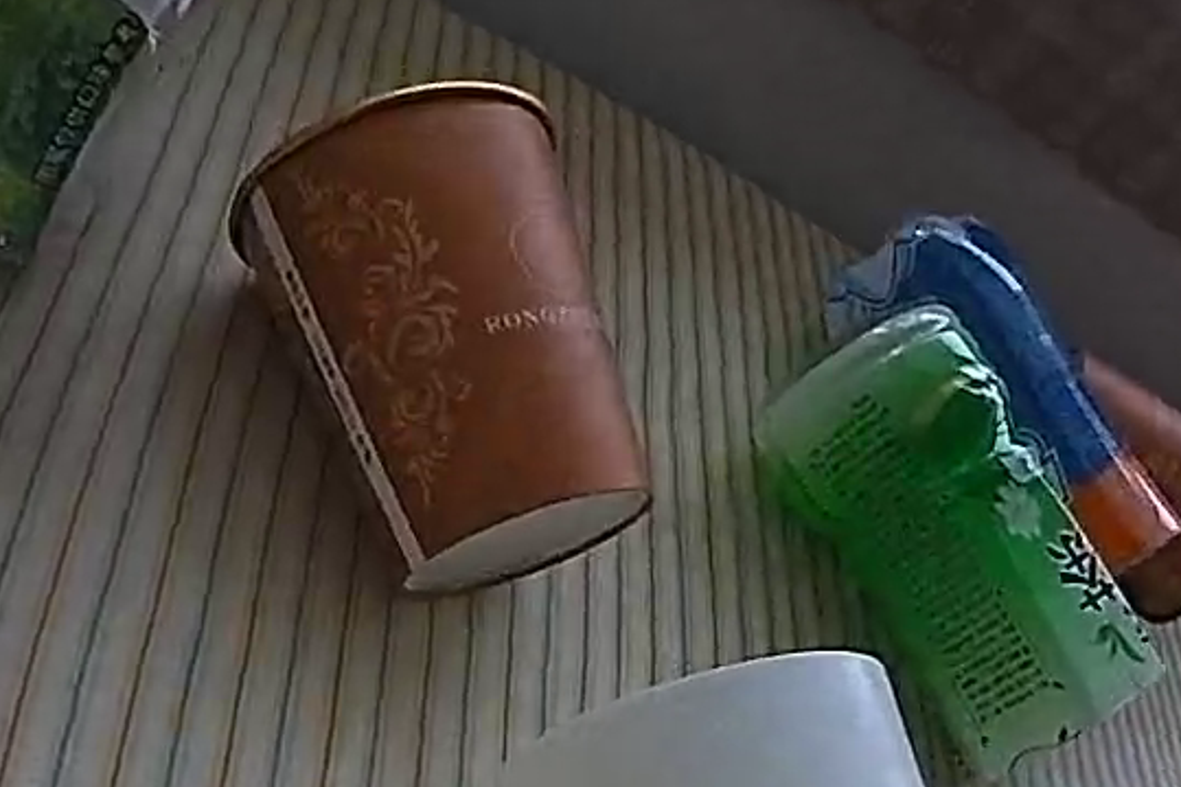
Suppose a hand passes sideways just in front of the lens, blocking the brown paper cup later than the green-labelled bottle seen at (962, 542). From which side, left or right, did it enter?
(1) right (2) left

(1) right

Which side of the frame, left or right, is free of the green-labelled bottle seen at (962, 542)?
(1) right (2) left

(2) left

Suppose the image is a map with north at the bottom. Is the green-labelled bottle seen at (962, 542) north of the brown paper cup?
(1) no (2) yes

(2) yes

